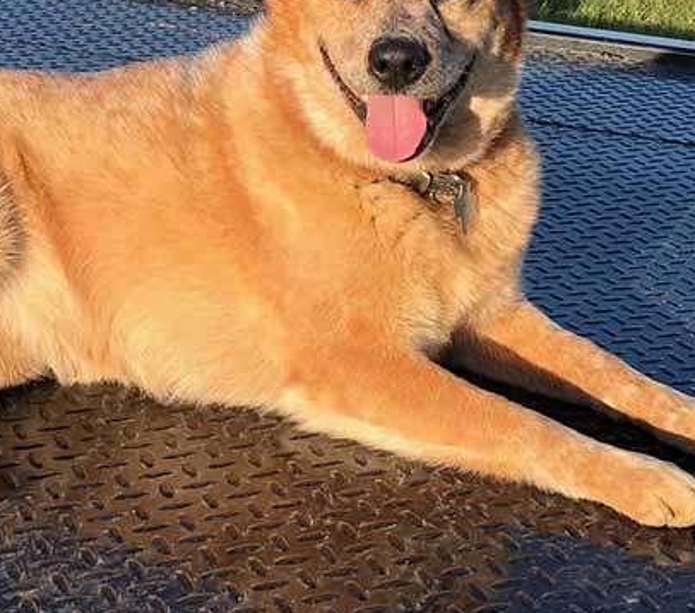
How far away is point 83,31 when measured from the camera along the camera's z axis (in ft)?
13.7

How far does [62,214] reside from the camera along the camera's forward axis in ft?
7.99

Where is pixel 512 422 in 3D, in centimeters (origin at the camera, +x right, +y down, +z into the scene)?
(25, 17, 220)

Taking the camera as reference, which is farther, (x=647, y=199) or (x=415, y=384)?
(x=647, y=199)

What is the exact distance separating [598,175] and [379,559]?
174 centimetres

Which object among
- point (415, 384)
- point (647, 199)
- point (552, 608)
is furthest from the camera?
point (647, 199)

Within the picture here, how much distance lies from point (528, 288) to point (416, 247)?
0.52 m

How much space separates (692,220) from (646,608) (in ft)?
4.95

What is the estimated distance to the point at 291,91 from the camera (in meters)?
2.56

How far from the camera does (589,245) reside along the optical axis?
3.09 metres

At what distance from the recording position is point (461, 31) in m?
2.52

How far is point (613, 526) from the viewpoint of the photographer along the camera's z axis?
82.2 inches

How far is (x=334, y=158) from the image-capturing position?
2475 mm

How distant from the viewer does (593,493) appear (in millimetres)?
2124

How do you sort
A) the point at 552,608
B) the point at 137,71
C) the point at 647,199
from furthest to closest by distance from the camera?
the point at 647,199 > the point at 137,71 > the point at 552,608

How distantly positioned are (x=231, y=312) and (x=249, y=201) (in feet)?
0.69

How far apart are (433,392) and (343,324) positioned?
20 cm

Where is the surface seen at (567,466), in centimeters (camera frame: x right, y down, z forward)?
(32, 23, 214)

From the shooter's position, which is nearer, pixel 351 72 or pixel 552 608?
pixel 552 608

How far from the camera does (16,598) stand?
179 cm

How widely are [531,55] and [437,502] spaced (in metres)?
2.60

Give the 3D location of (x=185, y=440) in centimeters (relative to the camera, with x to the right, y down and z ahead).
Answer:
(-26, 21, 225)

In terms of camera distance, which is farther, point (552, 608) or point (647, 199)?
point (647, 199)
